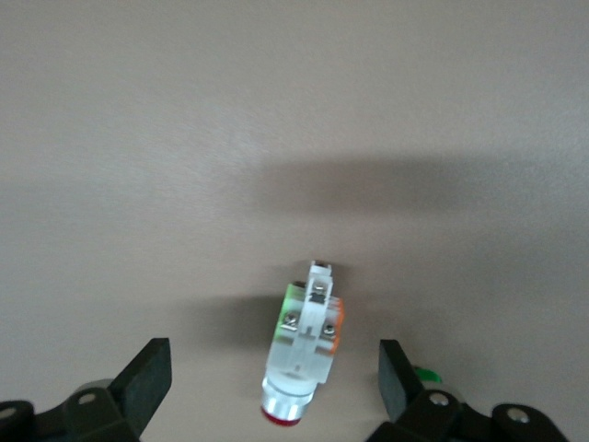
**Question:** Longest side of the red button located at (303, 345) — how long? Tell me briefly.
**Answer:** Around 8.5 cm, longest side.

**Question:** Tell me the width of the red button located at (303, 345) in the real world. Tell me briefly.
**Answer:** Approximately 3.0 cm.

